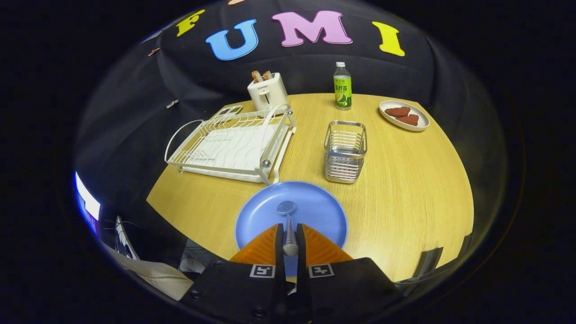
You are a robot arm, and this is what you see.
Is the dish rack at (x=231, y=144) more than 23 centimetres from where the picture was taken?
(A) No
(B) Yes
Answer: B
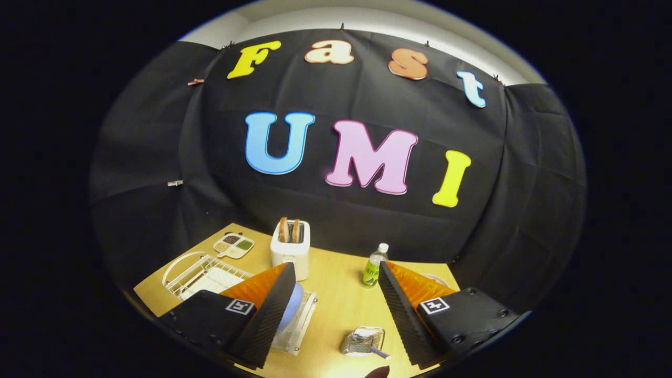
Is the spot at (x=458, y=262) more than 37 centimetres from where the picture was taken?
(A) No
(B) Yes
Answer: B
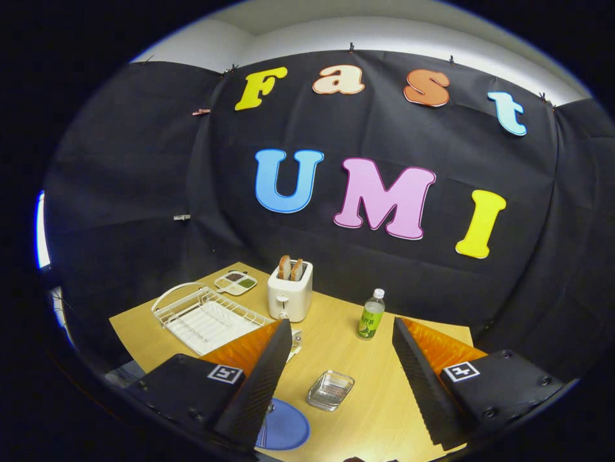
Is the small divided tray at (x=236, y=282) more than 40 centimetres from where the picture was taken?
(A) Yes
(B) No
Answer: A
